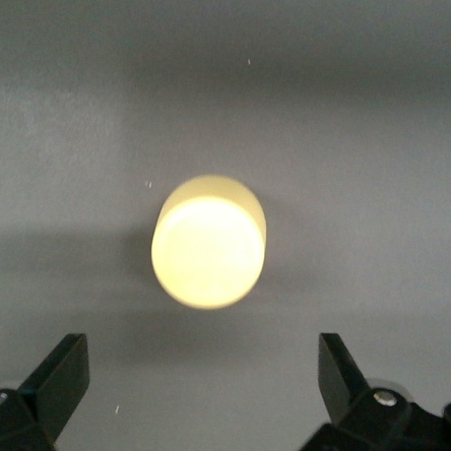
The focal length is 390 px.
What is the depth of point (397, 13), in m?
0.264
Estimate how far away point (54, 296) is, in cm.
28.1
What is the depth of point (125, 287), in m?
0.281
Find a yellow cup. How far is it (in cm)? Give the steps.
Pixel: (207, 256)
Edge pixels: (153, 237), (265, 246)
Size in the image = sqrt((265 - 153)^2 + (246 - 237)^2) = 112 px
Real size: about 5.6 cm
Distance from the camera = focal length * real size / size in the image = 390 * 5.6 / 112 = 19.5 cm
